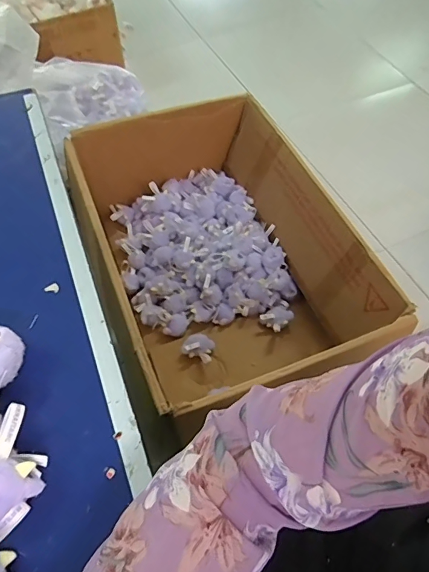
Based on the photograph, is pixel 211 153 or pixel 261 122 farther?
pixel 211 153

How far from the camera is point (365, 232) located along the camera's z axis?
1164mm

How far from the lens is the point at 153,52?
66.26 inches

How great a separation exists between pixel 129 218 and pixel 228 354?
0.476 metres

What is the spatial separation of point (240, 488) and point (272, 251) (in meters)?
0.754

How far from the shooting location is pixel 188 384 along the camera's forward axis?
930mm

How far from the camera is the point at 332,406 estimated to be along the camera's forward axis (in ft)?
0.886

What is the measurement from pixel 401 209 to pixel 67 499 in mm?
1631

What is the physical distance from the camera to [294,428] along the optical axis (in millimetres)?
285

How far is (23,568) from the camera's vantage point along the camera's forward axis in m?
0.323

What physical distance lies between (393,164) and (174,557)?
1.569 m

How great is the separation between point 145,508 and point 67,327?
0.203m

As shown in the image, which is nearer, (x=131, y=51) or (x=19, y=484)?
(x=19, y=484)

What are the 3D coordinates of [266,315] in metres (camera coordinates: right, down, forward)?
(0.122, 0.068, 0.974)

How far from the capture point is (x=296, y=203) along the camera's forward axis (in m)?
0.954

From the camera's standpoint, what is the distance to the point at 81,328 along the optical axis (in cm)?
43.0

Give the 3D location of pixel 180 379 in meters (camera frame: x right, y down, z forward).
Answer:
(-0.075, 0.207, 0.938)

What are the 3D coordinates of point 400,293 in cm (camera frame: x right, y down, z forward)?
(33.4, 1.4, 74.6)

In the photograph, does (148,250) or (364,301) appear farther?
(148,250)

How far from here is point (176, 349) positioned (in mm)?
979

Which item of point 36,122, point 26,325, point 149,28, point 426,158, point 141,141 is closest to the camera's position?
point 26,325

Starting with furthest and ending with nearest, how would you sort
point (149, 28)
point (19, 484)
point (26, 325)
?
point (149, 28)
point (26, 325)
point (19, 484)

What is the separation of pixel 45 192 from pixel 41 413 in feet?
0.909
